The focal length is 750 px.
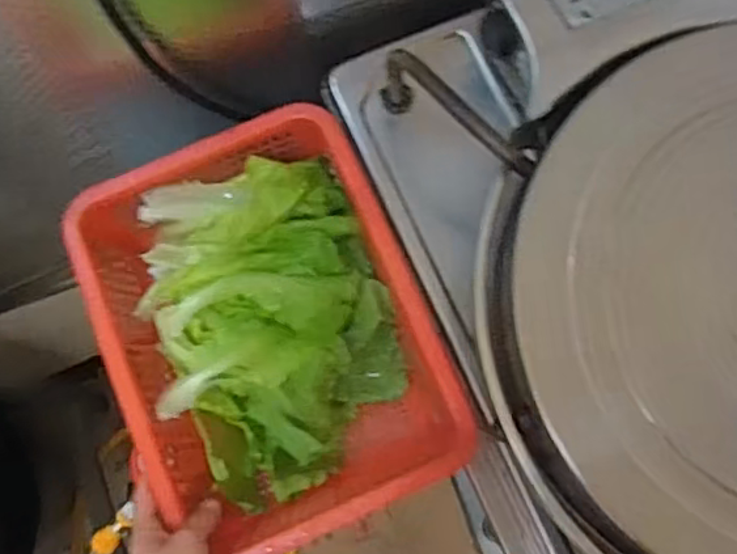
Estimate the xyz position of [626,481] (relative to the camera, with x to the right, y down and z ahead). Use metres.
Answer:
(0.165, 0.131, 0.477)

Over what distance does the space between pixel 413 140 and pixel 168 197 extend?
0.732 ft

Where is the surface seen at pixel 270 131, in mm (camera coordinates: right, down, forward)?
(-87, -129, 669)

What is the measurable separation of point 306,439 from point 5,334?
2.075 feet

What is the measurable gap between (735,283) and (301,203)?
1.172 feet

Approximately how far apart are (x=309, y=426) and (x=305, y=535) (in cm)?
8.6

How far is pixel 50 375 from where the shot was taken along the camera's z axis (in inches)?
44.38

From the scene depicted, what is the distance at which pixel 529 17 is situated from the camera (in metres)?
0.581

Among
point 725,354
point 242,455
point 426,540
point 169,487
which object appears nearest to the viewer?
point 725,354

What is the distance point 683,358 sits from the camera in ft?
1.608

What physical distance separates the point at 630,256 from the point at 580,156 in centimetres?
7.8

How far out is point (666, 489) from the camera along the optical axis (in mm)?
476

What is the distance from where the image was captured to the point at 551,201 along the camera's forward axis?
20.18 inches

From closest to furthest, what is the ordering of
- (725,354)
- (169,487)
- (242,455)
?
(725,354) < (169,487) < (242,455)

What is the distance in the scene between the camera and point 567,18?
0.579m

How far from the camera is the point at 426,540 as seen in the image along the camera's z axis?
123.0 cm

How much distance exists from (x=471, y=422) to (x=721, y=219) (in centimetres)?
24.4

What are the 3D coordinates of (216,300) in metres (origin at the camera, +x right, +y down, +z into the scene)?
(-0.132, 0.020, 0.657)

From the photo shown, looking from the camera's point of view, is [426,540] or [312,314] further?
[426,540]

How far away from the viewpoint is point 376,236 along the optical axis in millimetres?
634

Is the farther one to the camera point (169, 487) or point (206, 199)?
point (206, 199)

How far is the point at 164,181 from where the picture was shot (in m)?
0.667
